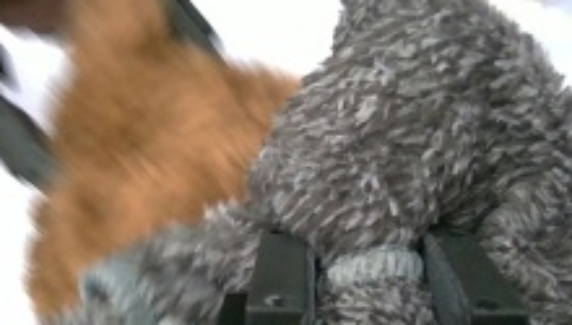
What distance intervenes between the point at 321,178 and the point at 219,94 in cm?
8.6

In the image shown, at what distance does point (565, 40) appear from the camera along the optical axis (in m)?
0.308

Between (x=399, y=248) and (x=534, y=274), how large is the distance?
2.4 cm

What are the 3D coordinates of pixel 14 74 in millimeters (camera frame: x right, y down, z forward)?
(-184, -59, 397)

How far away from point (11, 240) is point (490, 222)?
0.276 metres

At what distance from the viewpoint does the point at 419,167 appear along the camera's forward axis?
0.093 m

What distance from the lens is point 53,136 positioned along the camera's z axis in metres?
0.178

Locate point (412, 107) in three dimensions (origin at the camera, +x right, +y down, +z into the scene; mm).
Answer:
(21, -9, 95)

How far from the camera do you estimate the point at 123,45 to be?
175 millimetres

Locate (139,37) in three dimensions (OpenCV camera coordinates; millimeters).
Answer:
(-44, -37, 175)

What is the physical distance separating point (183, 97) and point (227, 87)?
0.045 ft

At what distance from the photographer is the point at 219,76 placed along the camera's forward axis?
0.577 ft

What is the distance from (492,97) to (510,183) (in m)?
0.015

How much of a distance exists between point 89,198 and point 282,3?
0.821 ft

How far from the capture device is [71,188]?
16.8 cm

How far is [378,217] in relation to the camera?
91 millimetres

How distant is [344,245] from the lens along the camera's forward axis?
91mm

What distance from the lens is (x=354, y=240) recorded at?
9.1 centimetres
